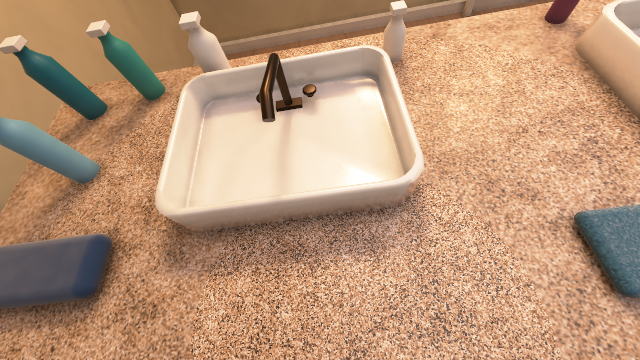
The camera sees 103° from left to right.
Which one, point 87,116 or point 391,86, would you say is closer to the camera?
point 391,86

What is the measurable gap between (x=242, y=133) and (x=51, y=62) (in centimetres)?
50.3

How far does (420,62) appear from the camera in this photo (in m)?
0.701

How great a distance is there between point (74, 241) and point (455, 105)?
2.898 feet

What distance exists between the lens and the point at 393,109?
0.563 metres

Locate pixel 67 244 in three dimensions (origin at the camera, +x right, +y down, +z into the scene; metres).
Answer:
(-0.508, 0.130, 0.514)

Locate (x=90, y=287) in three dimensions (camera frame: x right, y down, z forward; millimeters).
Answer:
(-436, 204, 485)

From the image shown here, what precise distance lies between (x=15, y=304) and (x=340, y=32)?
2484mm

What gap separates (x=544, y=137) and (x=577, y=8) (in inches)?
19.67

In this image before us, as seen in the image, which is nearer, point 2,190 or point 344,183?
point 344,183

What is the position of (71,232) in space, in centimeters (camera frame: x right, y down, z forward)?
(-57.0, 12.0, 58.6)

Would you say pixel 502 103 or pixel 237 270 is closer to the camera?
pixel 237 270

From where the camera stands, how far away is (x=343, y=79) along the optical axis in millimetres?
694

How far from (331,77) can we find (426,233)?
463mm

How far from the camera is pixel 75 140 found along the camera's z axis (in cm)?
73.3

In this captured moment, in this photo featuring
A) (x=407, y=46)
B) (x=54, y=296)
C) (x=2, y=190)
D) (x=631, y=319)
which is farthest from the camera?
(x=2, y=190)

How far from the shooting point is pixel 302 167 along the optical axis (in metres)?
0.577

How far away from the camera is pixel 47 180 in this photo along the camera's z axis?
2.208 feet

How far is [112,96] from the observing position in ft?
2.654

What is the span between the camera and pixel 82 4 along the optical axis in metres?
1.229

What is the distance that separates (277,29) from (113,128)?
1931 millimetres

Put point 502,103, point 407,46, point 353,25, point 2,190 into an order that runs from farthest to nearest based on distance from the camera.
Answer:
point 353,25, point 2,190, point 407,46, point 502,103

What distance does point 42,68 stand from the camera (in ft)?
2.046
